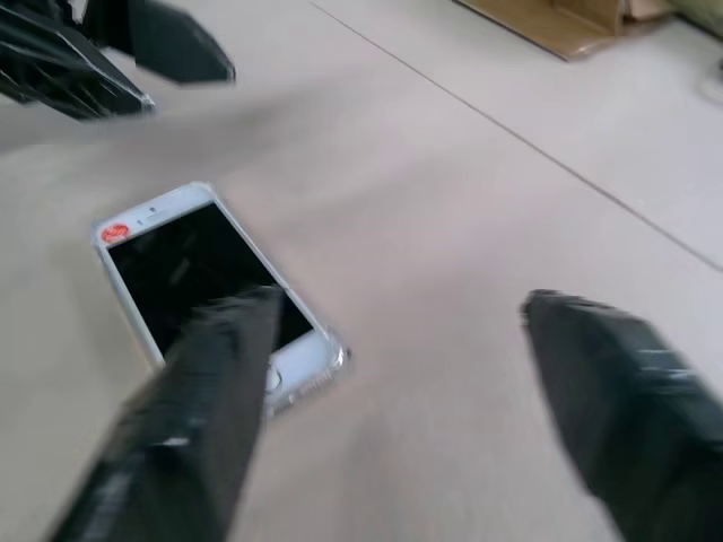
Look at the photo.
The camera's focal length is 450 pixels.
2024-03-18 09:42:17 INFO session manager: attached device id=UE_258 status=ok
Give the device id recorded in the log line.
The device id is UE_258.
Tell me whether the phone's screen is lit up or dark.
Dark
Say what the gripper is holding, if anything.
Nothing
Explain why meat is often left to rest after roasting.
Resting lets the juices settle back through the meat, so less runs out when it is carved.
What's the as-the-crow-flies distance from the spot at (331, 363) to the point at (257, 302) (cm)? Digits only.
7.1
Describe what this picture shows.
A white smartphone with a red sticker lies on a pale tiled surface, with dark gripper fingers around it and a piece of brown cardboard at the top edge.
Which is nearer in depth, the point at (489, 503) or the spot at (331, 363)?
point at (489, 503)
